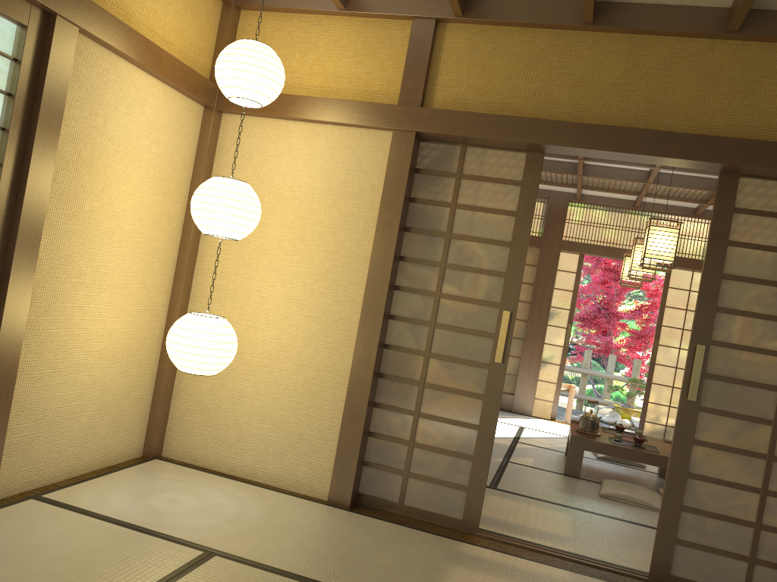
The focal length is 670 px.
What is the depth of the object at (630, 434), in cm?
639.2
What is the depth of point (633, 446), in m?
5.722
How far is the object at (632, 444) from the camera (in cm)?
583.6
